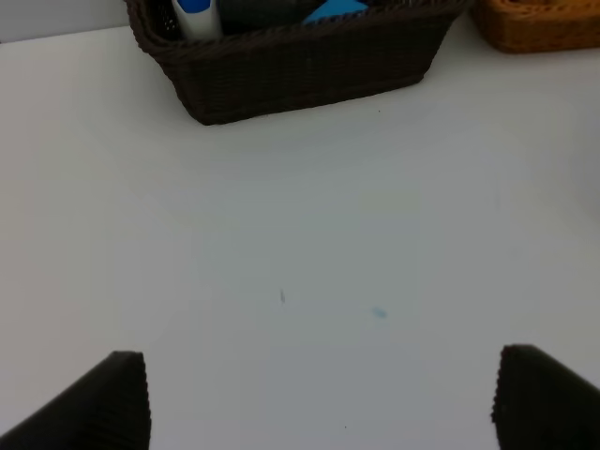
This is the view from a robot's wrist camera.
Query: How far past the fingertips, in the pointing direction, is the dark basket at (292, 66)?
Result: About 39 cm, forward only.
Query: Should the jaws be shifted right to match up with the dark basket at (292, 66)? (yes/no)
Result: no
